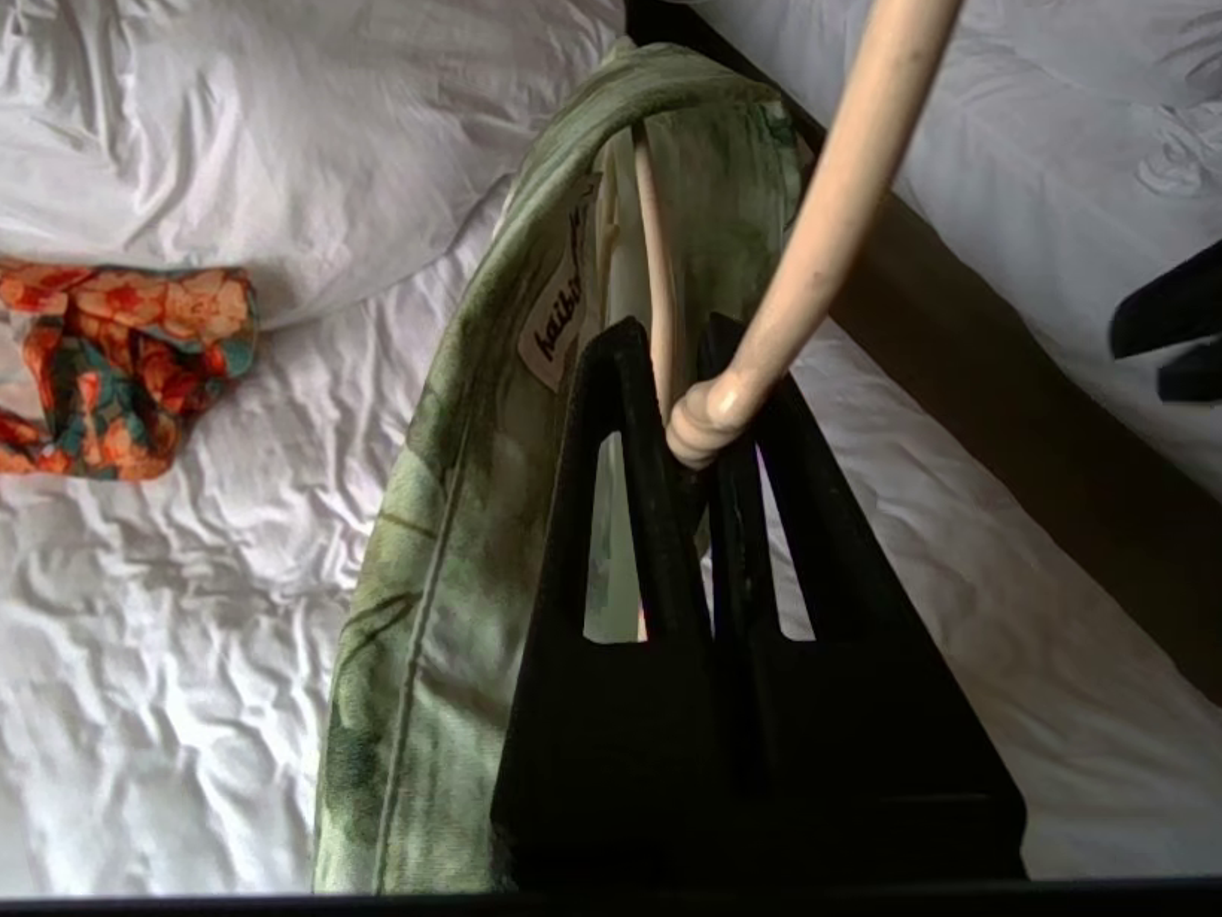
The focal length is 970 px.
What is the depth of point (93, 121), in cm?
97.5
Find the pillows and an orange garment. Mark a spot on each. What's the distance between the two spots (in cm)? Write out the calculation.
Pillows: at (130, 67), depth ≈ 97.9 cm
Orange garment: at (46, 367), depth ≈ 96.3 cm
Difference across the image ≈ 31.6 cm
Depth difference = 97.9 - 96.3 = 1.6 cm
Distance = √(difference across the image² + depth difference²) = √(31.6² + 1.6²) = 31.6 cm
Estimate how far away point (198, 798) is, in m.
0.83
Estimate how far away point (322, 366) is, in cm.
111.2
